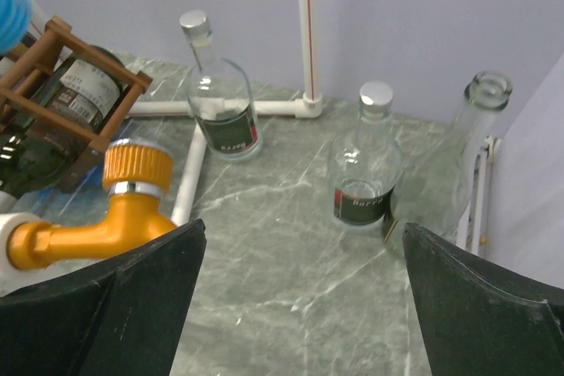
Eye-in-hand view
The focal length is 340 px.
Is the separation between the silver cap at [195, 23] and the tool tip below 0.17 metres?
no
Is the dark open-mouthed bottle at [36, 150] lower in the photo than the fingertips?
no
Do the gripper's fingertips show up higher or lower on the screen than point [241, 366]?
higher
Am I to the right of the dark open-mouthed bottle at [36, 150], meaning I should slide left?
yes
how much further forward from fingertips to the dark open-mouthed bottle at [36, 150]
approximately 0.199 metres
